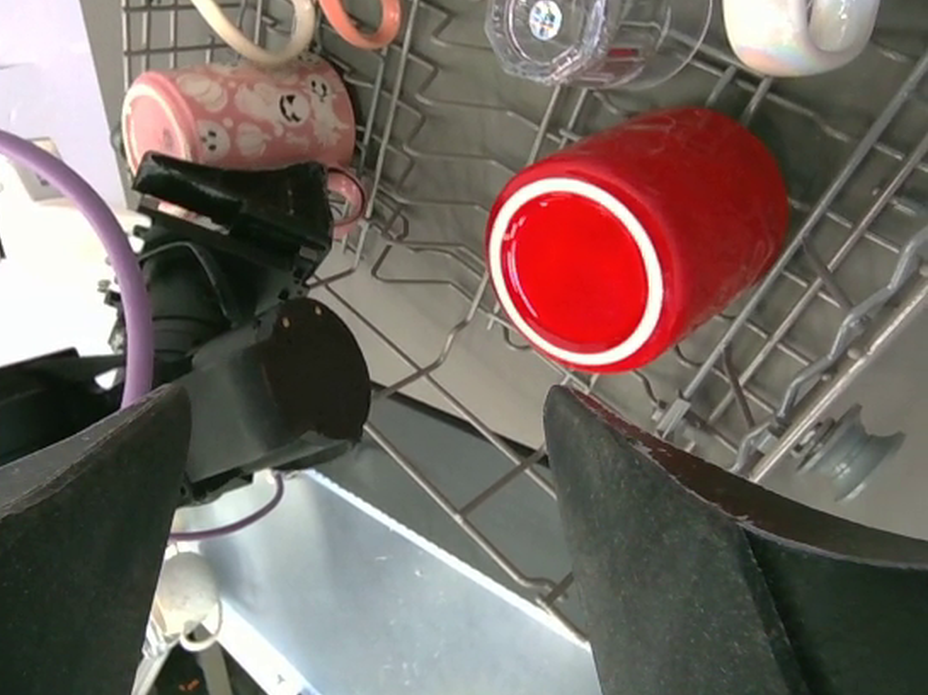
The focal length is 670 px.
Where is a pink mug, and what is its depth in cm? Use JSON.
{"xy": [234, 116], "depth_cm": 37.1}
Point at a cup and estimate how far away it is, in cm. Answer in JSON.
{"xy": [624, 239], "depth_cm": 21.8}
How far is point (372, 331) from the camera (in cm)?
49.7
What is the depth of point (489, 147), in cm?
36.5
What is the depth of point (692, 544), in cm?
8.0
